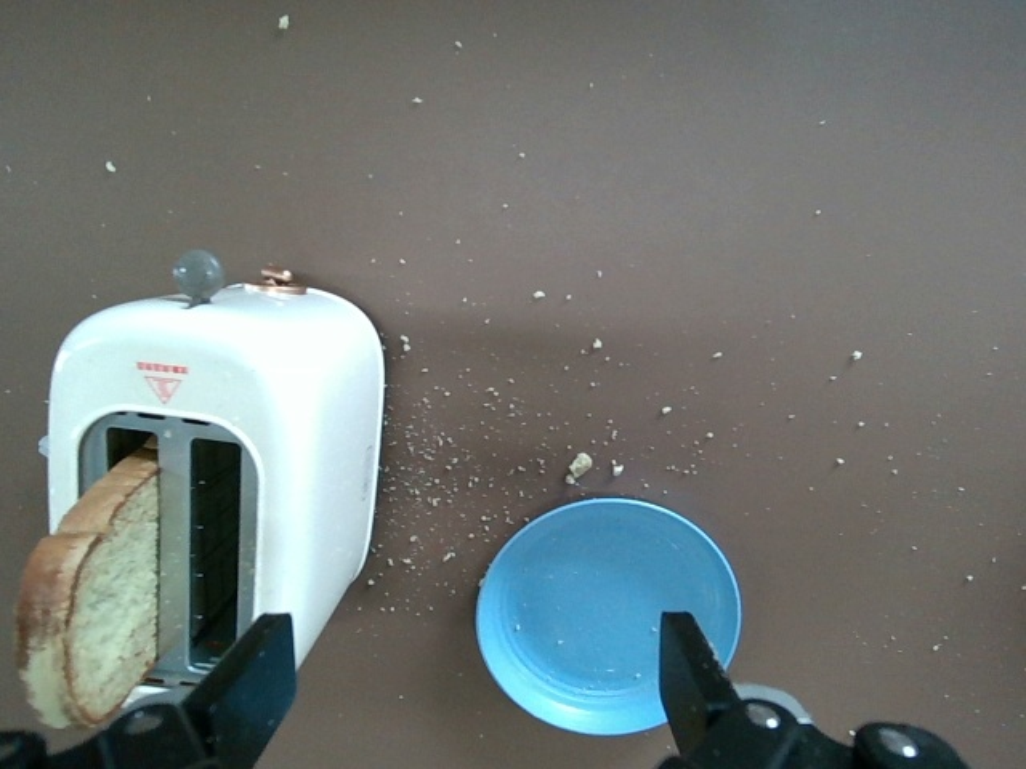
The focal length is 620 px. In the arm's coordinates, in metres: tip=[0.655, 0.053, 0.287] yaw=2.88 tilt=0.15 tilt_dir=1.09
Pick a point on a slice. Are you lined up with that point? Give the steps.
Slice: at (87, 599)
Going straight down, the gripper lands at: (517, 382)
Gap right in the picture ≈ -0.171 m
Gap up in the picture ≈ -0.041 m
Picture right, in the arm's axes = (cos(yaw), sin(yaw)) = (cos(2.88), sin(2.88)) = (-0.966, 0.259)
Picture up, in the arm's axes = (-sin(yaw), cos(yaw)) = (-0.259, -0.966)
Move = gap right × picture right + gap up × picture up = -0.171 × (-0.966, 0.259) + (-0.041) × (-0.259, -0.966) = (0.176, -0.005) m
Goal = tip + move = (0.655, 0.053) + (0.176, -0.005) = (0.831, 0.048) m
Distance to move = √(0.176² + (-0.005)²) = 0.176 m
Lined up (within 0.02 m)? 0.176 ≥ 0.02, so no
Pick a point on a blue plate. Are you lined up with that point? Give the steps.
Blue plate: at (574, 596)
Going straight down, the gripper lands at: (517, 382)
Gap right in the picture ≈ 0.041 m
Gap up in the picture ≈ -0.169 m
Picture right, in the arm's axes = (cos(yaw), sin(yaw)) = (cos(2.88), sin(2.88)) = (-0.966, 0.259)
Picture up, in the arm's axes = (-sin(yaw), cos(yaw)) = (-0.259, -0.966)
Move = gap right × picture right + gap up × picture up = 0.041 × (-0.966, 0.259) + (-0.169) × (-0.259, -0.966) = (0.004, 0.174) m
Goal = tip + move = (0.655, 0.053) + (0.004, 0.174) = (0.659, 0.227) m
Distance to move = √(0.004² + 0.174²) = 0.174 m
Lined up (within 0.02 m)? 0.174 ≥ 0.02, so no
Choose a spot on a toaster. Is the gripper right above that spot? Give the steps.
Toaster: at (250, 380)
Going straight down, the gripper lands at: (517, 382)
Gap right in the picture ≈ -0.116 m
Gap up in the picture ≈ 0.039 m
Picture right, in the arm's axes = (cos(yaw), sin(yaw)) = (cos(2.88), sin(2.88)) = (-0.966, 0.259)
Picture up, in the arm's axes = (-sin(yaw), cos(yaw)) = (-0.259, -0.966)
Move = gap right × picture right + gap up × picture up = -0.116 × (-0.966, 0.259) + 0.039 × (-0.259, -0.966) = (0.102, -0.068) m
Goal = tip + move = (0.655, 0.053) + (0.102, -0.068) = (0.757, -0.015) m
Distance to move = √(0.102² + (-0.068)²) = 0.123 m
Lined up (within 0.02 m)? 0.123 ≥ 0.02, so no
